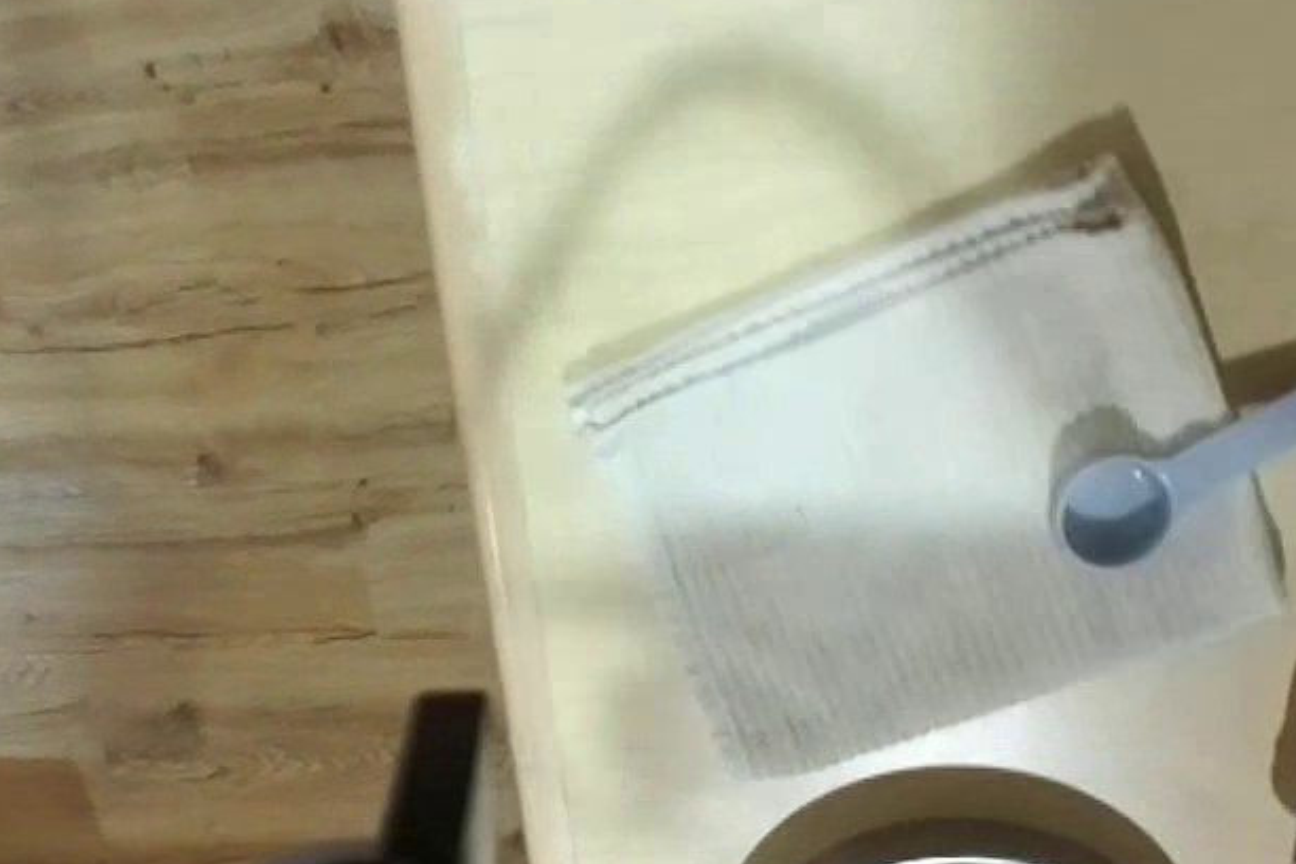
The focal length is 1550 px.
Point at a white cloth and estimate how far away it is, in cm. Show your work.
Location: (833, 441)
Edge pixels: (657, 592), (1216, 377)
Apparent size = √((1216 − 657)² + (592 − 377)²) = 599 px
Actual size ≈ 21.2 cm
Distance from the camera = focal length × actual size / apparent size = 1550 × 21.2 / 599 = 54.9 cm
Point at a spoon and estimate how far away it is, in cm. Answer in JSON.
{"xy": [1123, 498], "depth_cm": 54.8}
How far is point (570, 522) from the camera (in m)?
0.601
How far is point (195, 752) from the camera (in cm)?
175.1
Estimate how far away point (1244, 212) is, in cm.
51.8
